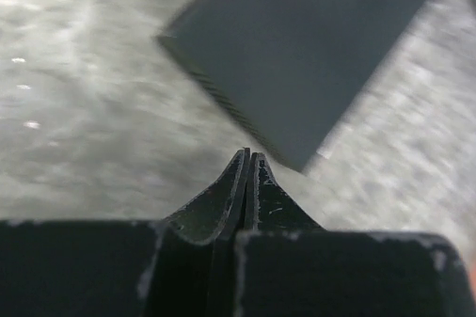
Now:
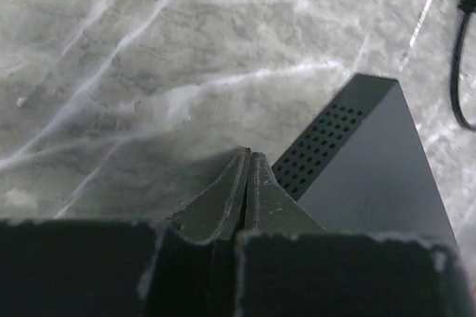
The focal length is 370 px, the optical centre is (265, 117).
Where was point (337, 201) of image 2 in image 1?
[374, 6]
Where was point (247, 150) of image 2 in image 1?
on the gripper
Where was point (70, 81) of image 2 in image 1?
out of view
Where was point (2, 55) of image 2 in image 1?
out of view
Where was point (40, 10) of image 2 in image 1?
out of view
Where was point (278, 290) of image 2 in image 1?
on the gripper
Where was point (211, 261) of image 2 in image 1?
on the gripper
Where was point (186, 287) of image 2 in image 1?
on the gripper
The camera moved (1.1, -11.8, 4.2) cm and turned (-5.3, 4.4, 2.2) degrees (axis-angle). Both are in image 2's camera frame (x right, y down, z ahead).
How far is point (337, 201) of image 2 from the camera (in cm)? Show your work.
In image 1: (374, 6)
Lens distortion: small
Corrected for the turn = (374, 6) rotated by (5.3, -4.4, -2.2) degrees = (342, -34)
Shift in y = -34 - 201 = -235 px
Pixels from centre = -34 - 117 = -151 px
Depth = (focal length · move down - pixels from centre · move ahead) / shift = (370 · (-11.8) - (-151) · 4.2) / (-235) = (-4366 - (-634.2)) / (-235) = -3731.8 / (-235) = 15.9 cm
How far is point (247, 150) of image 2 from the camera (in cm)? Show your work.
In image 1: it moves with the camera, so can't triangulate
Depth by eye ≈ 14.6 cm
